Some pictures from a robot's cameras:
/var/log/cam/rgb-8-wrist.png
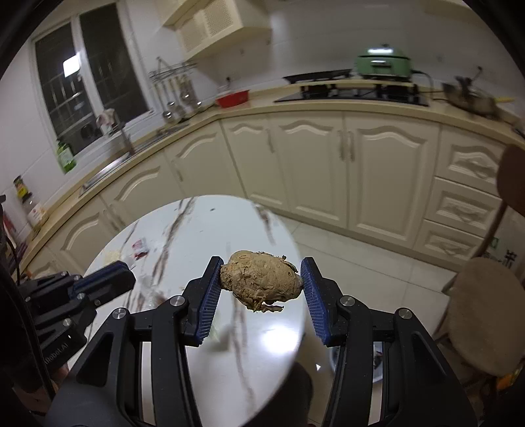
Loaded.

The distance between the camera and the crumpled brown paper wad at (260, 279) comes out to 100 millimeters.
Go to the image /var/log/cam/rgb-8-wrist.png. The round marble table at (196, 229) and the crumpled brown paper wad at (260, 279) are 335 millimeters apart.
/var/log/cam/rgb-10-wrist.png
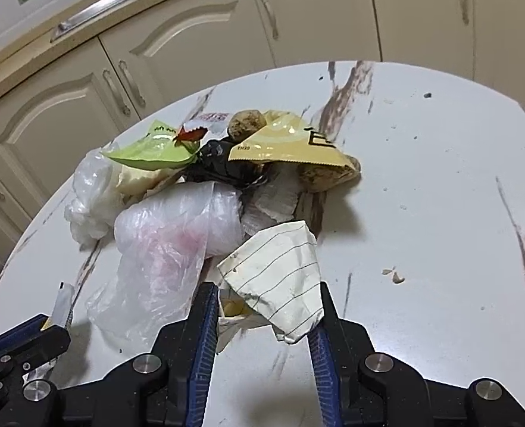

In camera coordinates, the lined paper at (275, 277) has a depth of 112 millimeters.
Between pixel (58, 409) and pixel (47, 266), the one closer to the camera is pixel (58, 409).
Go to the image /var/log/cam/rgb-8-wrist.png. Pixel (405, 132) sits 572 millimeters from the camera.
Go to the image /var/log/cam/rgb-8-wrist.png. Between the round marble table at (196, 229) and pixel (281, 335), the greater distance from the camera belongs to the round marble table at (196, 229).
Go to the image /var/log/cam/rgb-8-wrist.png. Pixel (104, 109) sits 1099 millimeters from the camera.
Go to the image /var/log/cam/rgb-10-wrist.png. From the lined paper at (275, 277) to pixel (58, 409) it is 73 millimeters.
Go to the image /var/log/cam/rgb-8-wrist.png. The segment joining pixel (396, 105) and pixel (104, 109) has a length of 1869 millimeters.
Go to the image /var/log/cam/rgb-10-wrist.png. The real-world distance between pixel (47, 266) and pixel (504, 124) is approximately 438 millimeters.
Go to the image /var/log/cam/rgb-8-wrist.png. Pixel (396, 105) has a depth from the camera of 541 millimeters.
